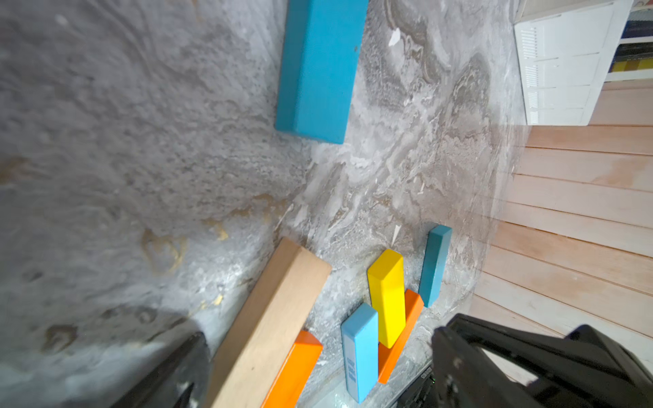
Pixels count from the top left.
* **L/R offset from the jaws to the teal block near <438, 242>:** Right: 0.127m.
* **hand lateral shift for the yellow block near <384, 272>:** Right: 0.048m.
* **end effector to the yellow block near <384, 272> axial:** 0.071m.
* **the teal block near <438, 242> forward offset from the jaw tips along the approach axis:** 0.140m.
